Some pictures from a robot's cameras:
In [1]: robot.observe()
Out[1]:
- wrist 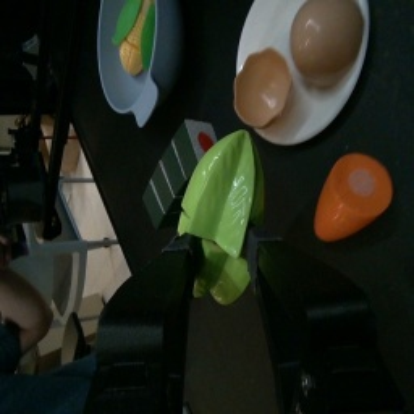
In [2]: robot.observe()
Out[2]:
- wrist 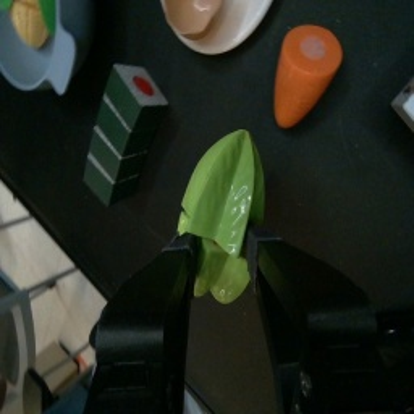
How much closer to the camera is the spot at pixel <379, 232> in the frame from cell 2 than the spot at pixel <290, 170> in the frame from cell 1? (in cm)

3.2 centimeters.

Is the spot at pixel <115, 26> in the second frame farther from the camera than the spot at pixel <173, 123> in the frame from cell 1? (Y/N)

N.

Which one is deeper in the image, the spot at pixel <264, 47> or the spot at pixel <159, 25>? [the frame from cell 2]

The spot at pixel <159, 25>.

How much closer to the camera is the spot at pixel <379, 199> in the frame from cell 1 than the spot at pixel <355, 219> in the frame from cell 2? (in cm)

3.3 centimeters.

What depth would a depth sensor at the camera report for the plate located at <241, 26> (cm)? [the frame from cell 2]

19.9 centimeters.

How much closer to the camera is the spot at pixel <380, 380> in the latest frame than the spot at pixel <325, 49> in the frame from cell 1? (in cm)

10.2 centimeters.

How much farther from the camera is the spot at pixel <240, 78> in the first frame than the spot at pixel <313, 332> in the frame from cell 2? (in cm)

14.1 centimeters.

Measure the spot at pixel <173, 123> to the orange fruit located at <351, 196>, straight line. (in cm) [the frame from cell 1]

23.3 centimeters.

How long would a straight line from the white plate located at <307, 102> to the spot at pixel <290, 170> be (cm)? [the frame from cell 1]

4.7 centimeters.

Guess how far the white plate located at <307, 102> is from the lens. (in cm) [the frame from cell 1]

20.3 centimeters.

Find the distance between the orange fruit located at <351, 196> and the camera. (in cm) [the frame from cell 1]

17.3 centimeters.

